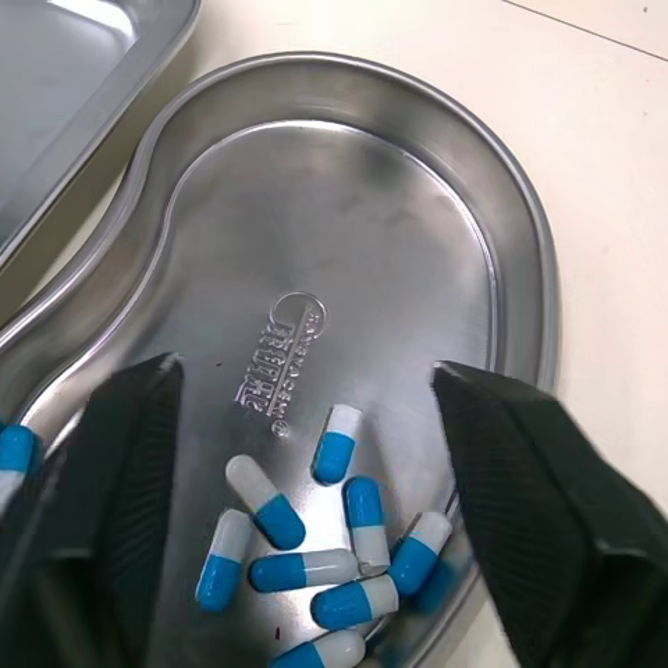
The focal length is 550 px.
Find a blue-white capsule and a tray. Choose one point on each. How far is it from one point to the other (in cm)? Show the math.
Blue-white capsule: pixel (219, 578), depth ≈ 11.5 cm
Tray: pixel (315, 201), depth ≈ 16.4 cm
Gap across the image ≈ 9.5 cm
Depth gap = 16.4 − 11.5 = 4.9 cm
Distance = √(gap across the image² + depth gap²) = √(9.5² + 4.9²) = 10.7 cm
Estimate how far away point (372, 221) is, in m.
0.161
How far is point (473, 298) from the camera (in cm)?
14.8
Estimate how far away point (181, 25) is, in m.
0.163
